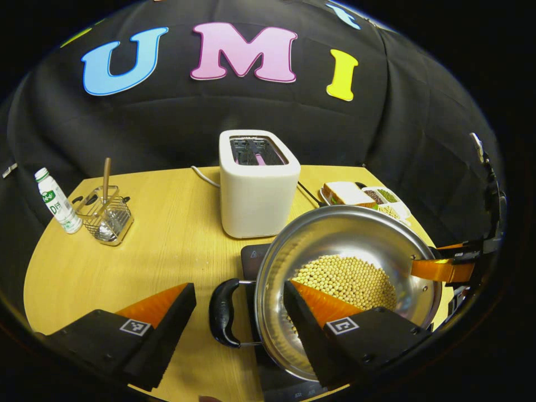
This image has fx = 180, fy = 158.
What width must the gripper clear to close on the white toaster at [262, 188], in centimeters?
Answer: 11.5 cm.
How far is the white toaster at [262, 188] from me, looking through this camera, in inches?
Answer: 10.2 in.
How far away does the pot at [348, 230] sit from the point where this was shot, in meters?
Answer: 0.232 m.
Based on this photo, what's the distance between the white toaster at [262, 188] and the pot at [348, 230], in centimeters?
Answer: 14.9 cm.
